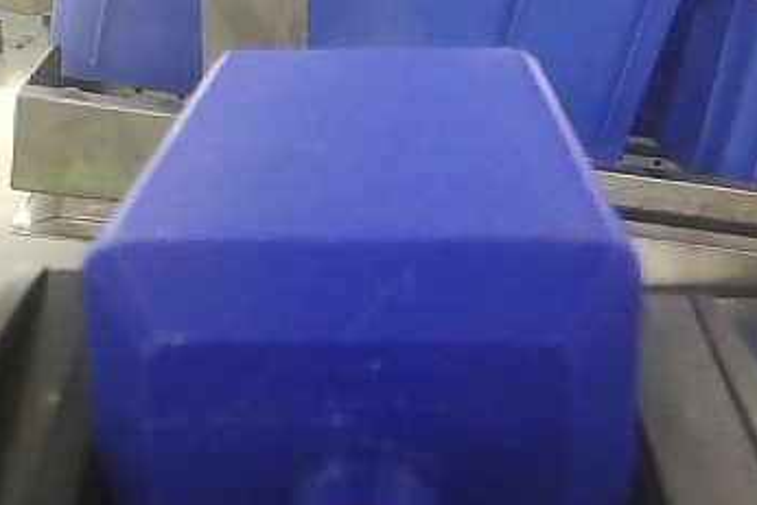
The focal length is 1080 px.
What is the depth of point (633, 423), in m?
0.084
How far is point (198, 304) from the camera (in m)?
0.079
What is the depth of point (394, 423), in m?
0.079
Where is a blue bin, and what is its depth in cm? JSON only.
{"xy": [366, 280], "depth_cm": 7.9}
